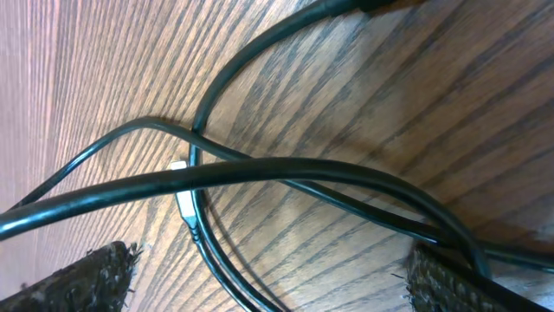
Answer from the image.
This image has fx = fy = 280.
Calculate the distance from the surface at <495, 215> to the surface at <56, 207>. Approximately 10.8cm.
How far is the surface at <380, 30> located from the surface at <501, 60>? Approximately 2.9cm.
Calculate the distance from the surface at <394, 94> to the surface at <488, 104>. Approximately 2.2cm.
